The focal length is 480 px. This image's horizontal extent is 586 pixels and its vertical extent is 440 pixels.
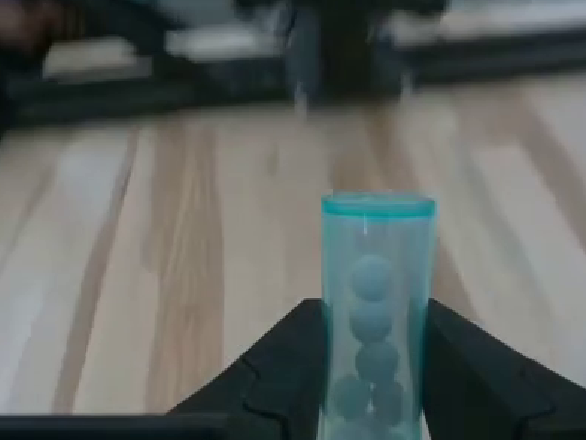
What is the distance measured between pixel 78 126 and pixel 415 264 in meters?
0.496

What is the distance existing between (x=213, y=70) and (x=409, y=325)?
0.448 m

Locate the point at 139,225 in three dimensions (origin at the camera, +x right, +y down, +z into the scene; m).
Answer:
(-0.124, 0.005, 0.398)

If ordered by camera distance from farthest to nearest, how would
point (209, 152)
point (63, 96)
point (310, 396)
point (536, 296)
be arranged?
1. point (63, 96)
2. point (209, 152)
3. point (536, 296)
4. point (310, 396)

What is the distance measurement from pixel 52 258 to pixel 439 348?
366 millimetres

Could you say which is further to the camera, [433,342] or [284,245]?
[284,245]

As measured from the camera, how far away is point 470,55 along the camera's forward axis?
513 mm

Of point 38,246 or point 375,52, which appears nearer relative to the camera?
point 38,246

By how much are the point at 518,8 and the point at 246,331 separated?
53.1 cm

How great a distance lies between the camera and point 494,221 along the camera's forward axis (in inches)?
14.32

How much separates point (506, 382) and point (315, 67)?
0.454 meters

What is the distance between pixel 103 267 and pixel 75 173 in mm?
128

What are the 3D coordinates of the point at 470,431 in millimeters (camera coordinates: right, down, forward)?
(27, 32, 71)

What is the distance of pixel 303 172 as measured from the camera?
1.398ft

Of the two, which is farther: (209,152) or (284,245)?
(209,152)

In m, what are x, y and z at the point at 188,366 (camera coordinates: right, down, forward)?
(-0.065, 0.092, 0.305)

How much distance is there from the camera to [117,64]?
54.8 cm

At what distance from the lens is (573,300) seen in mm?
308

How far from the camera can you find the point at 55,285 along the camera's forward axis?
1.189ft

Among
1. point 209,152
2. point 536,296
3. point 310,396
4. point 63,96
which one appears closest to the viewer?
point 310,396

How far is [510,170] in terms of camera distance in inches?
15.85

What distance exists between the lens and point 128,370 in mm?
307

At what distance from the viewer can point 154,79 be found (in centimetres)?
52.2
